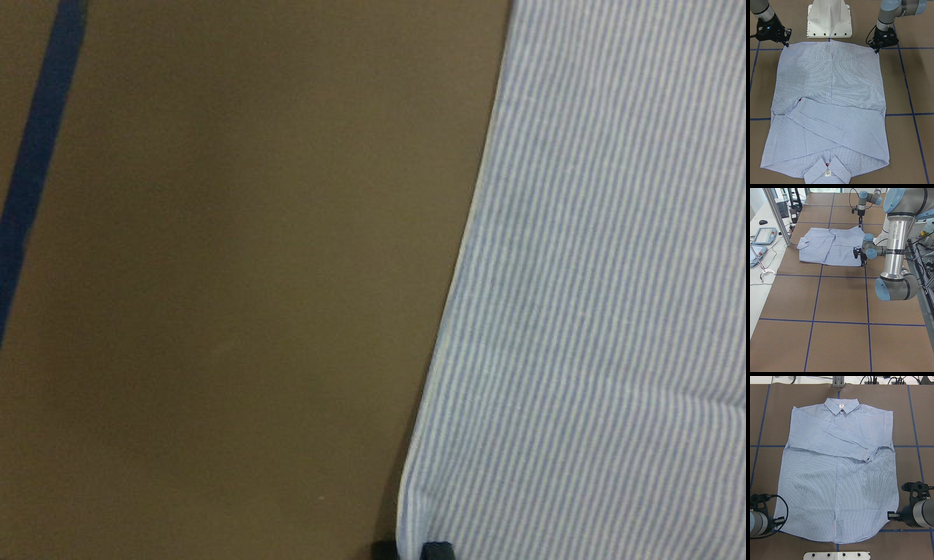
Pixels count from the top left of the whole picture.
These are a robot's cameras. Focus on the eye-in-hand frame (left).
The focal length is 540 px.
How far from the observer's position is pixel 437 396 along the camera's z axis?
5.99 inches

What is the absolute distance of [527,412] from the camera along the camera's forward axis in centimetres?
15.2

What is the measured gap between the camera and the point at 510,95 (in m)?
0.16

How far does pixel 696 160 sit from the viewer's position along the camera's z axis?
0.15 m

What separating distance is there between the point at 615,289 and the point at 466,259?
43 millimetres

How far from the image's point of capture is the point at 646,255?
0.505ft

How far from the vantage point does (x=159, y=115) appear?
15.8 centimetres

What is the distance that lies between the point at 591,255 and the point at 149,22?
14.6 cm

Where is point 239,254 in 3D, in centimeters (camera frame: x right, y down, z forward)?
(-3.9, -0.8, 15.6)

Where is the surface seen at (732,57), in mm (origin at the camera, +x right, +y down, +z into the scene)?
(104, -65, 156)

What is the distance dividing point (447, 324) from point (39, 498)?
0.410ft

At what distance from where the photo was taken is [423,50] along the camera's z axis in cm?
15.9

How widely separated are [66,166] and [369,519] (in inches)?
5.25

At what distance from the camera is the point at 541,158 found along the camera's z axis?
156 mm

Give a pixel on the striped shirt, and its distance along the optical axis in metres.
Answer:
[605, 293], 0.154 metres

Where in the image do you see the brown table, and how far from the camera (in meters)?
(234,328), 0.155 meters
